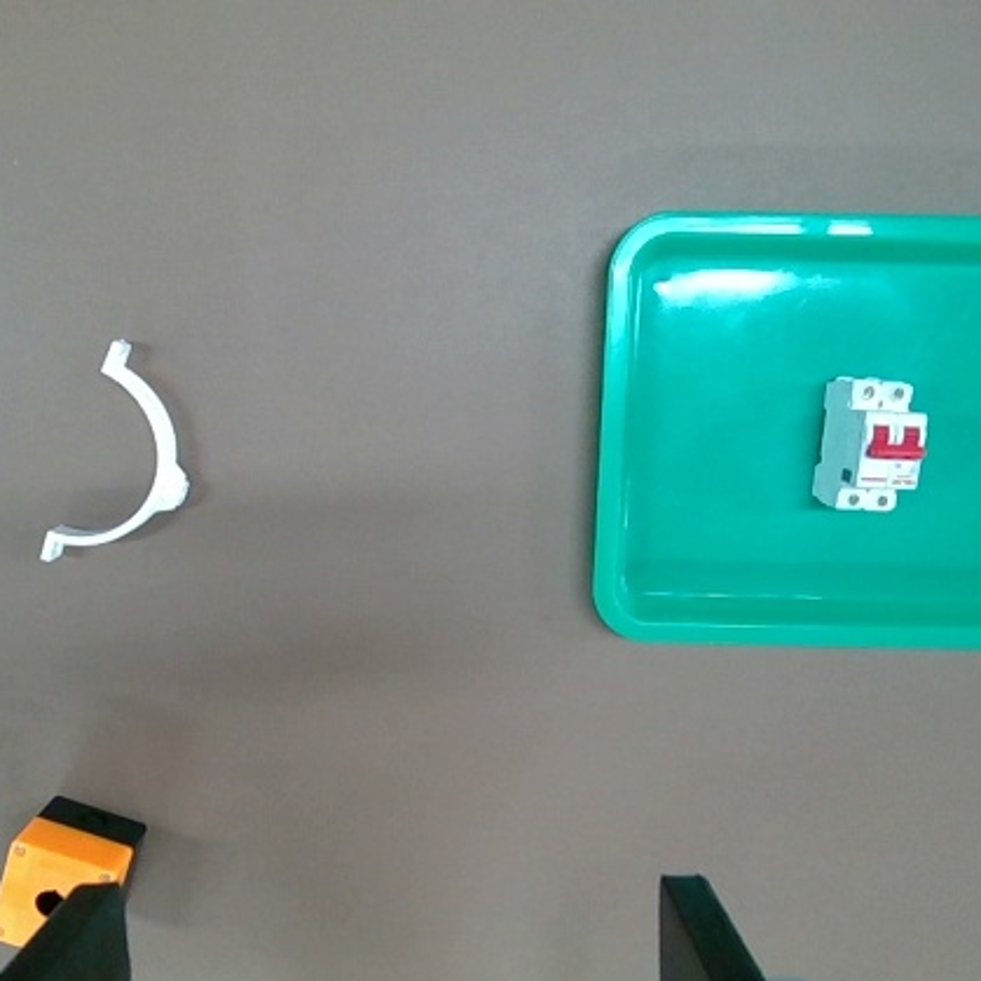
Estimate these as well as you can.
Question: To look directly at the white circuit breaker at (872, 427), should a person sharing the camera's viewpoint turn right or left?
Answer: right

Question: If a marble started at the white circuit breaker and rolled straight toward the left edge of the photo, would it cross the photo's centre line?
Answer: yes

